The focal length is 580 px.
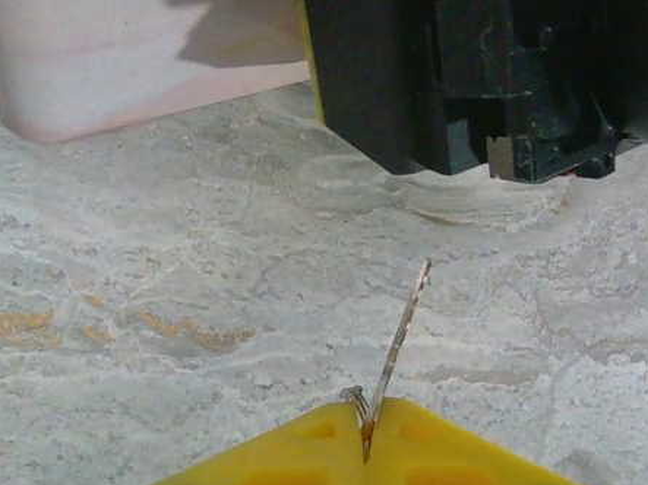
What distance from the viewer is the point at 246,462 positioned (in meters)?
0.073

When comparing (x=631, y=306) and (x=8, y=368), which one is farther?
(x=631, y=306)

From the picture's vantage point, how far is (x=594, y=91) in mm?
114

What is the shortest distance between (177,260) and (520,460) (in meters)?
0.126

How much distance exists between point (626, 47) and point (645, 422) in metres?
0.163

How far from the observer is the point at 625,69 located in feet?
0.347

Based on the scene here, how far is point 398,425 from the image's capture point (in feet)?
0.268

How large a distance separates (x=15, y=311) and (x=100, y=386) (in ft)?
0.098

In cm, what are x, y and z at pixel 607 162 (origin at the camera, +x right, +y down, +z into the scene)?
(6.4, -1.8, 12.6)

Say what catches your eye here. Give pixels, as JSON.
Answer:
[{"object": "key", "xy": [397, 335]}, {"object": "pink box", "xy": [130, 38]}]

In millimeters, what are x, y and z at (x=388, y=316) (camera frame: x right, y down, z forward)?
(22, 24, 191)

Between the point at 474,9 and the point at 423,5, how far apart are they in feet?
0.081

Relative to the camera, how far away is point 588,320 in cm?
21.8

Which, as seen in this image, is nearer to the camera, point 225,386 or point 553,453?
point 225,386

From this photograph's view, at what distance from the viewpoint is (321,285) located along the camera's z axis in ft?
0.615

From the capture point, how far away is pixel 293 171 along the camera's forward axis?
0.653 feet

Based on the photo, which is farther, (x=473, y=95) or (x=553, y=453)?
(x=553, y=453)

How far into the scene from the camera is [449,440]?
0.250ft
